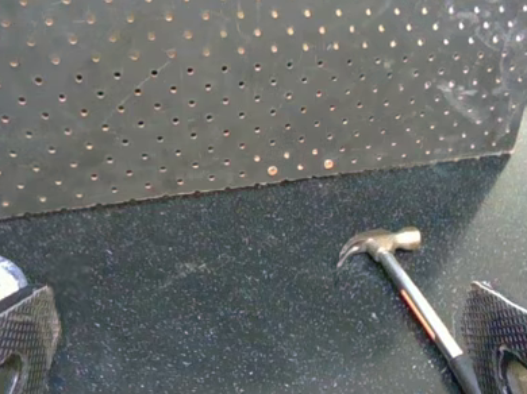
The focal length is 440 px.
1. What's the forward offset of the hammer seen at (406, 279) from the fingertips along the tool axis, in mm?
139 mm
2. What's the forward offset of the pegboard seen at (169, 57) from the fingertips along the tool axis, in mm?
232 mm
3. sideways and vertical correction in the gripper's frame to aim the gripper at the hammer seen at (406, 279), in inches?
Right 3.5 in, then down 5.1 in
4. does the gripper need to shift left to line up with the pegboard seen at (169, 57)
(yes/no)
Yes
